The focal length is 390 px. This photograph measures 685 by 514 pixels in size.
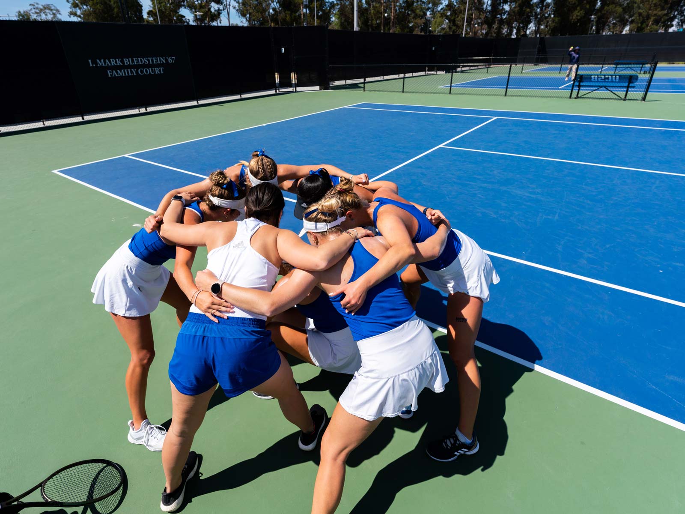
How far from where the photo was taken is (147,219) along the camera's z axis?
2.79 meters

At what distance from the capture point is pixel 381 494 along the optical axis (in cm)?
264

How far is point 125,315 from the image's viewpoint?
2.81m

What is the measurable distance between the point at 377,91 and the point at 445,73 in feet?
63.2

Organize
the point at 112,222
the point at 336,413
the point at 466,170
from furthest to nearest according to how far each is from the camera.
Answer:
the point at 466,170, the point at 112,222, the point at 336,413

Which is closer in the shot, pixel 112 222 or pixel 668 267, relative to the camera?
pixel 668 267

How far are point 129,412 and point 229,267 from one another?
1.96 meters

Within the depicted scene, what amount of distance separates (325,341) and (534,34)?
96345 millimetres

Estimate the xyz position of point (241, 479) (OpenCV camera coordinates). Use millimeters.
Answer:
(-713, 1557, 2714)

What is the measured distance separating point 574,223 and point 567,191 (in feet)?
5.52

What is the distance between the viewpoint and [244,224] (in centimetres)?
235

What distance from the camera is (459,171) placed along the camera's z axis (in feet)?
30.6

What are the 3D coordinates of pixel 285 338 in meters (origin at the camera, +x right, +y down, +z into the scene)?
(-0.47, 0.66, 3.15)

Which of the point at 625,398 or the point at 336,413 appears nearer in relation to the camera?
the point at 336,413

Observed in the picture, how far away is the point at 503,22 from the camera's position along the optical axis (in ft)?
226

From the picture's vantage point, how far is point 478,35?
75555 millimetres

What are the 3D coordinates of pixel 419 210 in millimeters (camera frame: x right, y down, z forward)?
(548, -331, 2850)

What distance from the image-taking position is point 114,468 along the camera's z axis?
8.91ft

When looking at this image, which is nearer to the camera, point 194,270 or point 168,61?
point 194,270

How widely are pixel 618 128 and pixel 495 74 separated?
1092 inches

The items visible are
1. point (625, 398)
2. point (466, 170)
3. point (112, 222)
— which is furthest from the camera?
point (466, 170)

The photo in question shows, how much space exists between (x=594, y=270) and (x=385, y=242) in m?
4.06

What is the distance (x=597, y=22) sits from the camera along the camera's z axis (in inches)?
2845
